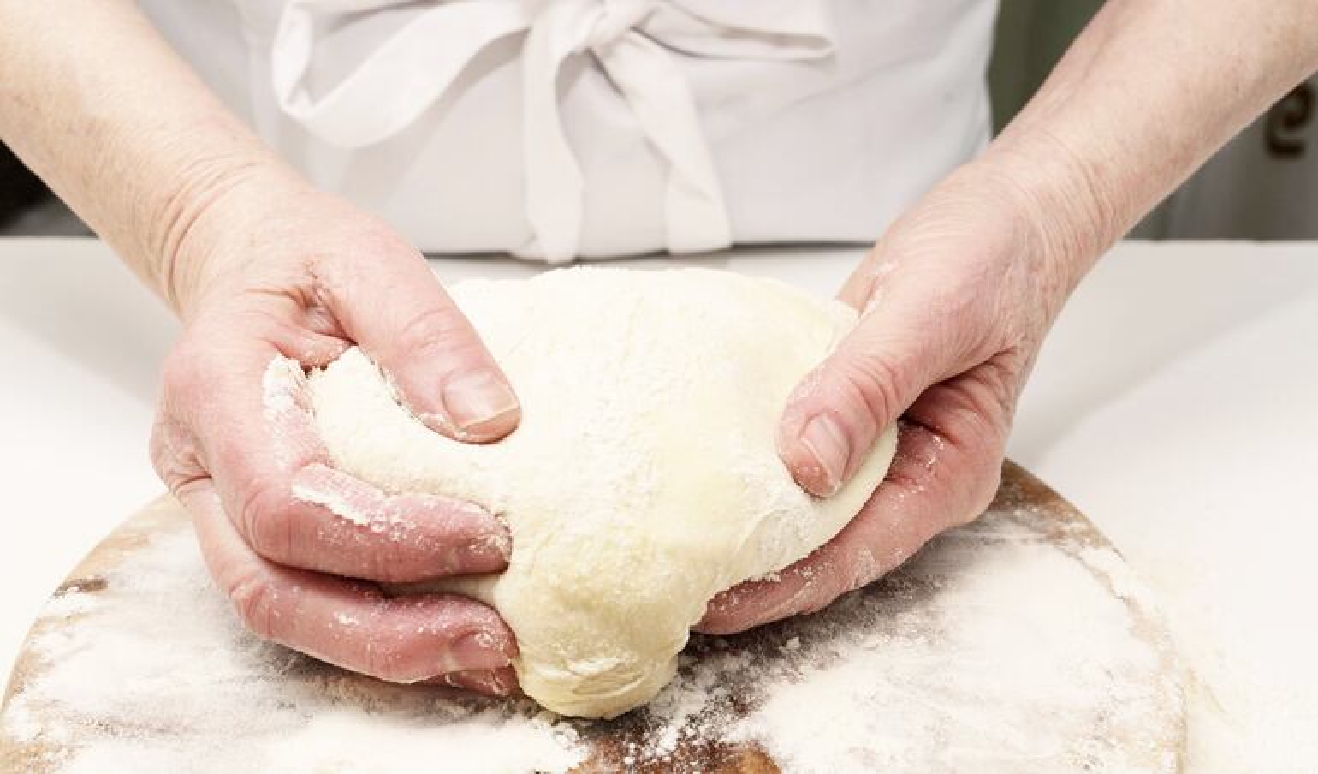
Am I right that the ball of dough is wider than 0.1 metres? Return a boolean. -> True
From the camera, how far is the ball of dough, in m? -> ~0.599 metres
